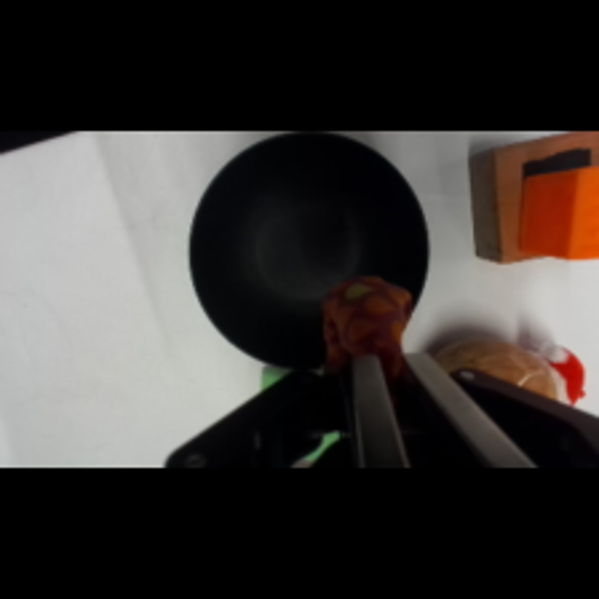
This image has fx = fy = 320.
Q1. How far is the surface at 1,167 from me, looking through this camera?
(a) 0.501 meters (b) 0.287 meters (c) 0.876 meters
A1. (b)

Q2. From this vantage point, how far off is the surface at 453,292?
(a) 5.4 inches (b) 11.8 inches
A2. (b)

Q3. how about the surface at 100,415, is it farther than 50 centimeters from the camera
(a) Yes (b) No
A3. (b)

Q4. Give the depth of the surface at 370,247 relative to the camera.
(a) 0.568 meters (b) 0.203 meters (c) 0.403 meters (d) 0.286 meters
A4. (d)

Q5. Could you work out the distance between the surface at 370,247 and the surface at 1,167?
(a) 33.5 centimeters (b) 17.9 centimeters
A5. (a)

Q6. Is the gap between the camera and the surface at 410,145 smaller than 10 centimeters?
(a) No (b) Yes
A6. (a)

